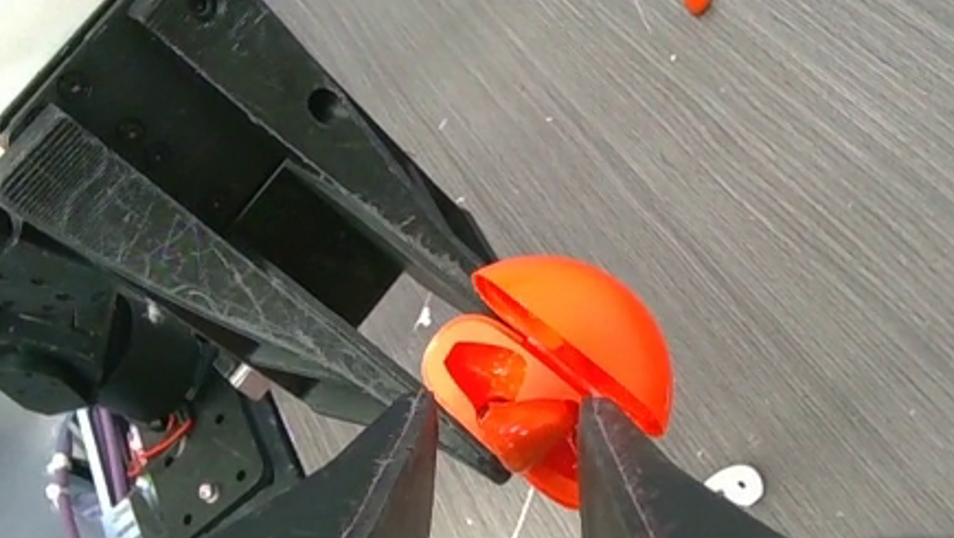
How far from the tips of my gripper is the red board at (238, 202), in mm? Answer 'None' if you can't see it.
None
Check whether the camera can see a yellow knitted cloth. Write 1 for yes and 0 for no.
0
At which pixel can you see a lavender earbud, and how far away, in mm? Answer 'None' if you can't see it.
None
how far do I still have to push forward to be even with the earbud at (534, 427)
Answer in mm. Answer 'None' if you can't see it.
7 mm.
